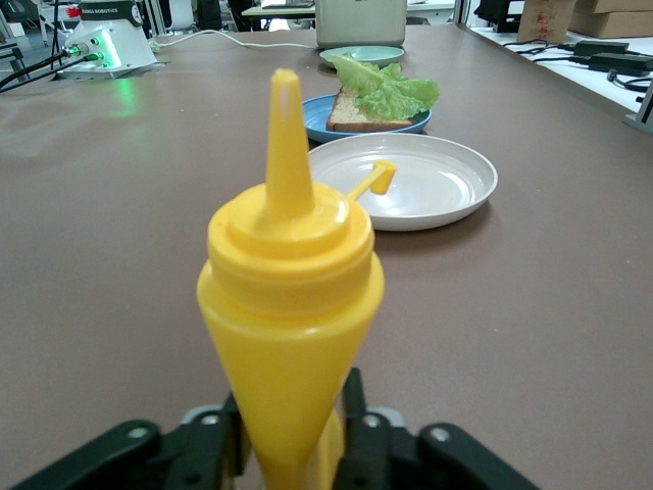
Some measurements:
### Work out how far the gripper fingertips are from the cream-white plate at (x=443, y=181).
approximately 30.7 cm

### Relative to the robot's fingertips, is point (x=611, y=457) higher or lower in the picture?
lower

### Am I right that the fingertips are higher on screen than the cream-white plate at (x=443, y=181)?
no

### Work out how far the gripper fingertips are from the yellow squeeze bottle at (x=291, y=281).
approximately 10.4 cm

